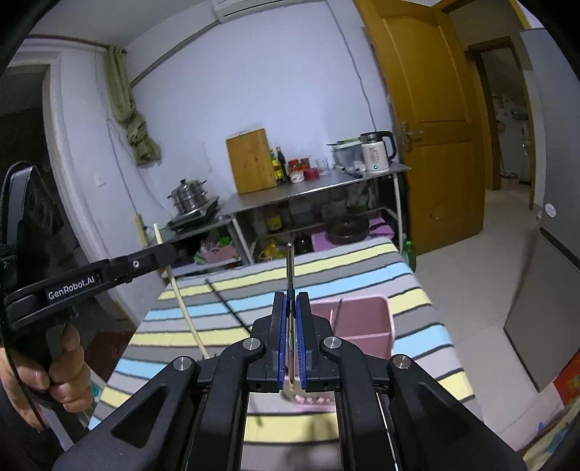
closer: the point at (215, 157) or the point at (345, 305) = point at (345, 305)
the point at (252, 168) range from camera (feet) = 5
additional distance the point at (334, 118) beyond the point at (380, 374) (feet) = 4
the point at (392, 195) z-depth (feet) = 5
distance camera to the point at (240, 199) (feet) = 5
